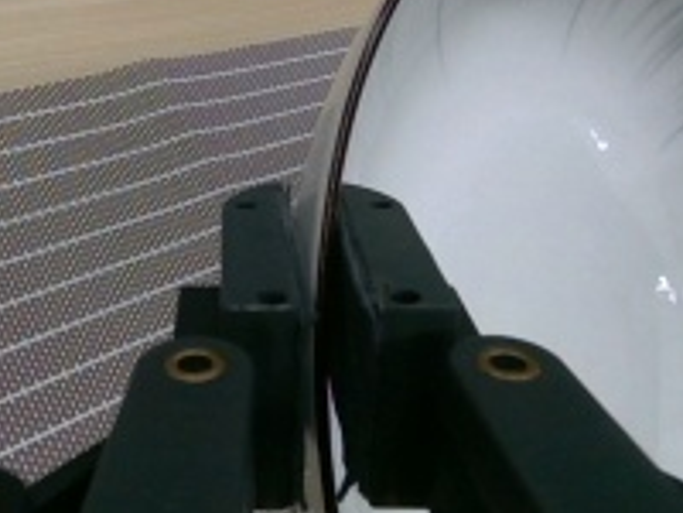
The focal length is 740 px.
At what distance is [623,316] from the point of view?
0.204m

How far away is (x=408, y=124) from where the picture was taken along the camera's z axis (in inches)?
6.30

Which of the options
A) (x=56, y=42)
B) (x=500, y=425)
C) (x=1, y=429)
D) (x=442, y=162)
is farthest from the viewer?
(x=56, y=42)

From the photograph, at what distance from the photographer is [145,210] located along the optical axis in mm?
246

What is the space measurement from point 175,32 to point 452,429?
0.873ft

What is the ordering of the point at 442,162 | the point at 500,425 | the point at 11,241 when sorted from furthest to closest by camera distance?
the point at 11,241 > the point at 442,162 > the point at 500,425

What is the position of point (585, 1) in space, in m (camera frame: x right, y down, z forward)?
(0.057, -0.060, 0.178)

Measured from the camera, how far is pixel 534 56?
7.01 inches

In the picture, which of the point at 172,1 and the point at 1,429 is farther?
the point at 172,1

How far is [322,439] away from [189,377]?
23 millimetres

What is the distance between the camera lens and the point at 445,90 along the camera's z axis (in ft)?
0.543

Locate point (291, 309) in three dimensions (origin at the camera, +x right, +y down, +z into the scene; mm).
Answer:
(-5, 6, 79)

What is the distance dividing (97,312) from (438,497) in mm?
164

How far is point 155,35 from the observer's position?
29.4cm

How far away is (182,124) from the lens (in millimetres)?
274

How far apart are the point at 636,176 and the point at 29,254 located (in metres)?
0.174

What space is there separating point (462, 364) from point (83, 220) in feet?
0.618

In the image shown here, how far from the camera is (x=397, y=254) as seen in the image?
8.8cm

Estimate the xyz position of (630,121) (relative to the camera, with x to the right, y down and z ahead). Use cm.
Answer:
(7.3, -3.5, 19.8)

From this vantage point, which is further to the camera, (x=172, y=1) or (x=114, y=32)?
(x=172, y=1)

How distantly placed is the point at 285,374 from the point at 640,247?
152 millimetres

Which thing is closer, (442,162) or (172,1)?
(442,162)

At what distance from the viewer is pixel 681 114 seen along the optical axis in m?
0.201
